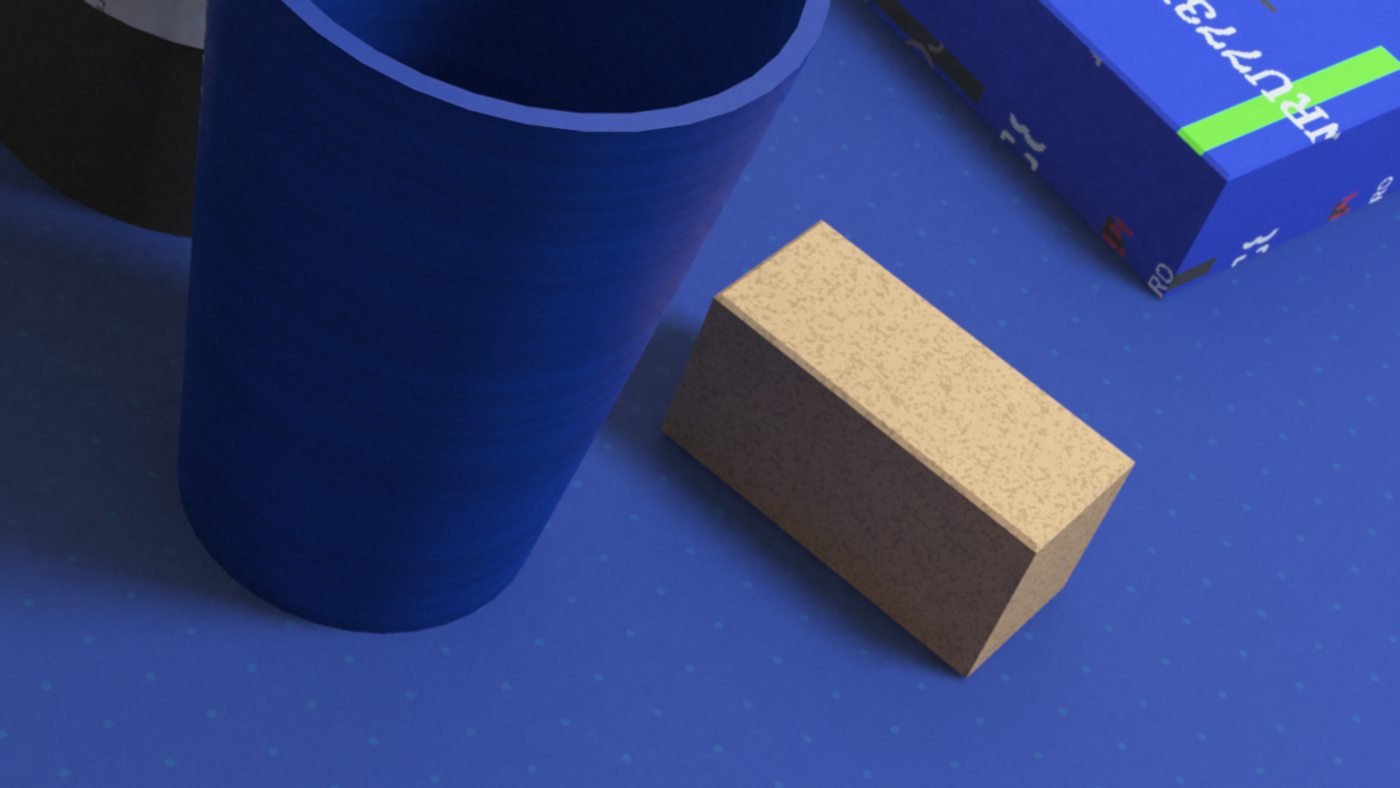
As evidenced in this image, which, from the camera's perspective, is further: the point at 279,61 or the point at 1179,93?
the point at 1179,93

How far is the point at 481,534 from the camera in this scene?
42.1cm

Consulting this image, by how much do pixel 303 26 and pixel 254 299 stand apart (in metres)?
0.05

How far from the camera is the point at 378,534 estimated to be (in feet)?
1.36

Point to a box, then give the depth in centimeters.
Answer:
[893,445], 44.6 centimeters

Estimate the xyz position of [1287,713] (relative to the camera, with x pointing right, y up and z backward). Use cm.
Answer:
(9.3, -5.1, -47.4)

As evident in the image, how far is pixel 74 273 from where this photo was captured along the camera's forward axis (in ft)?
1.53

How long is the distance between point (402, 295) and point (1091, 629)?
0.493 feet

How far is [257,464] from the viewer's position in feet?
1.35

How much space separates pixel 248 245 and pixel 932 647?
0.14 meters

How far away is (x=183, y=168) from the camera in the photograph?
1.532 feet

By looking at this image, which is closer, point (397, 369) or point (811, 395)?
point (397, 369)

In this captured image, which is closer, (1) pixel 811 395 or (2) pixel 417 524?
(2) pixel 417 524

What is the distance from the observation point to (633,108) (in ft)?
1.39

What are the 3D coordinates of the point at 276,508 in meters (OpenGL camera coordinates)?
(-0.059, -0.016, -0.416)

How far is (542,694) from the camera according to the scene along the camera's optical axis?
437mm

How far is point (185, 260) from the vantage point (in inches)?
18.69

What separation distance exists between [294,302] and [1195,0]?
22.2 cm
